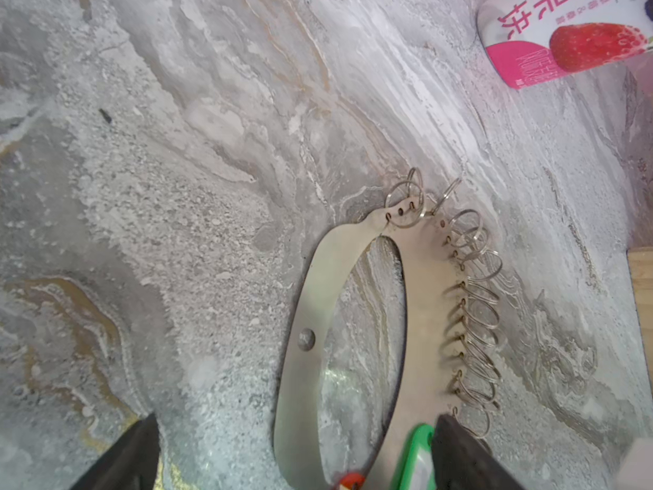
- Where along the depth axis is the cup at (561, 26), counting from the camera (centimeters)? Format: JSON
- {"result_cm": 21.9}
- Range to point (510, 37) (centimeters)? Format: JSON
- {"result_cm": 23.9}
- Which is nearest the camera out of point (417, 421) and point (210, 270)? Format: JSON
- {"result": "point (210, 270)"}
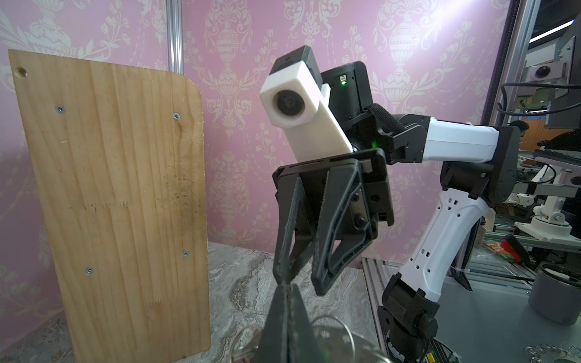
- Where along the depth axis is the wooden shelf at (116, 188), counting from the camera (centimeters)? Format: JSON
- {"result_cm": 29.2}
- Range to point (234, 26) (centimeters)? Format: JSON
- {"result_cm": 67.8}
- Which is nearest the camera out of point (191, 30) and point (479, 25)? Format: JSON
- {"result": "point (479, 25)"}
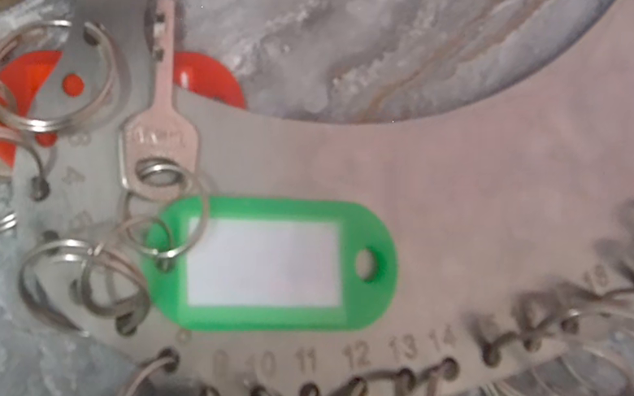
- Where along the depth axis is point (81, 19), counting from the camera (centimeters)? Format: JSON
- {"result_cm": 9.4}
- Range to point (63, 34) (centimeters)? Format: JSON
- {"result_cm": 9.3}
- Which is nearest the camera out of point (462, 250) and point (218, 387)? Format: JSON
- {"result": "point (218, 387)"}
